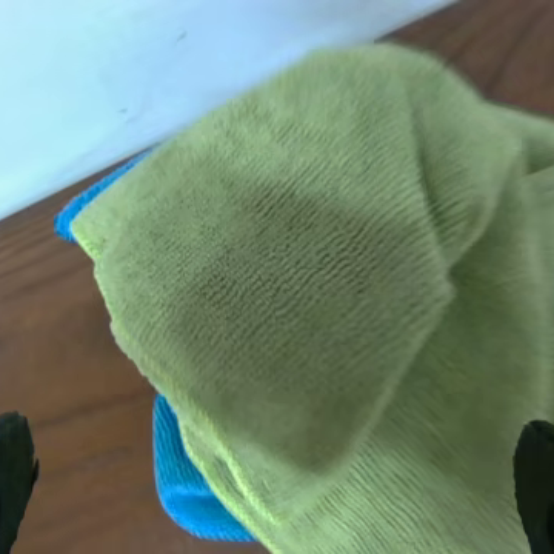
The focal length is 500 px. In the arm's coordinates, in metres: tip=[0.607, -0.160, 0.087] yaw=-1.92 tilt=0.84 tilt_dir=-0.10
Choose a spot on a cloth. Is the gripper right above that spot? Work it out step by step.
Cloth: pixel (365, 251)
Where the gripper would land: (311, 462)
Gap right in the picture ≈ 0.018 m
Gap up in the picture ≈ 0.049 m
Picture right, in the arm's axes = (cos(yaw), sin(yaw)) = (cos(-1.92), sin(-1.92)) = (-0.342, -0.940)
Picture up, in the arm's axes = (-sin(yaw), cos(yaw)) = (0.940, -0.342)
Move = gap right × picture right + gap up × picture up = 0.018 × (-0.342, -0.940) + 0.049 × (0.940, -0.342) = (0.040, -0.034) m
Goal = tip + move = (0.607, -0.160) + (0.040, -0.034) = (0.647, -0.194) m
Distance to move = √(0.040² + (-0.034)²) = 0.052 m
Lined up (within 0.02 m)? 0.052 ≥ 0.02, so no
